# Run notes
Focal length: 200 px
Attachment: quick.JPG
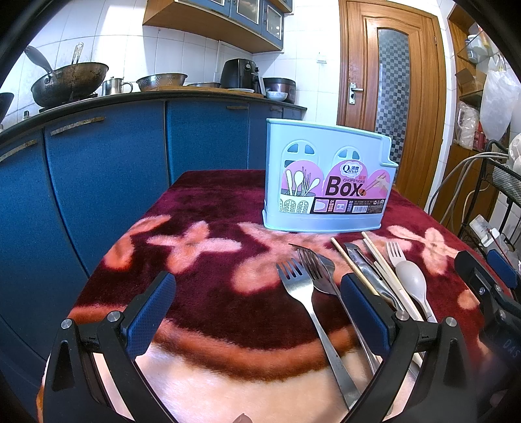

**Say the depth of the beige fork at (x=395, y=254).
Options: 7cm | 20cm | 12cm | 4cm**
20cm

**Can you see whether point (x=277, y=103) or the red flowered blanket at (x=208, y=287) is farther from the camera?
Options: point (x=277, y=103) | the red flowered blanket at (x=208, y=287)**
point (x=277, y=103)

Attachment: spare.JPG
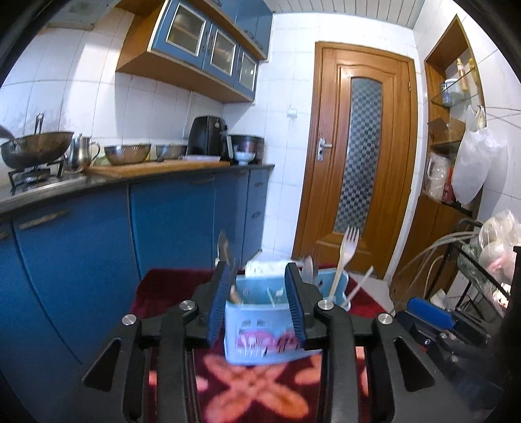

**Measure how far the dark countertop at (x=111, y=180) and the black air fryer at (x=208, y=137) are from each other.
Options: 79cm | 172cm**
79cm

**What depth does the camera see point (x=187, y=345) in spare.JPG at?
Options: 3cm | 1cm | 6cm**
6cm

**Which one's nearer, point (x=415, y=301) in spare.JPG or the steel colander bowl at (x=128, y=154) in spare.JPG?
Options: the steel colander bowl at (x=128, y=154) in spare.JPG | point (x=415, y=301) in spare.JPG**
point (x=415, y=301) in spare.JPG

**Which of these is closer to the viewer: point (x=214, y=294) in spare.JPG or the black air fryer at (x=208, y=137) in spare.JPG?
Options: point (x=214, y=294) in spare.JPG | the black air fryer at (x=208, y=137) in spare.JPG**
point (x=214, y=294) in spare.JPG

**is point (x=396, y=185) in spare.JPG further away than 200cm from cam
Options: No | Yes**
No

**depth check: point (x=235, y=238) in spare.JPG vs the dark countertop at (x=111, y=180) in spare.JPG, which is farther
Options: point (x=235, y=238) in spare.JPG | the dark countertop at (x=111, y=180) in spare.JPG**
point (x=235, y=238) in spare.JPG

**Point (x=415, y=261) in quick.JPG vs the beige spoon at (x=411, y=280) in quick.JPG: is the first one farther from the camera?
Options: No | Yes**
Yes

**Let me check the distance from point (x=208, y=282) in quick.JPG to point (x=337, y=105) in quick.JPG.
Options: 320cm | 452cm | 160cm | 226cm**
160cm

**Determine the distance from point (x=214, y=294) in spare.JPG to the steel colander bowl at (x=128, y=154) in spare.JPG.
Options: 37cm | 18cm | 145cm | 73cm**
73cm

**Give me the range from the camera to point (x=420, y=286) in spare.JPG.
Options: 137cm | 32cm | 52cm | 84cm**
84cm

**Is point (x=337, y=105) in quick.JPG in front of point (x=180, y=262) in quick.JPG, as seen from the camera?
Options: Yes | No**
No

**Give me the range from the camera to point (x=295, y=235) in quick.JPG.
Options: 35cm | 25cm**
25cm

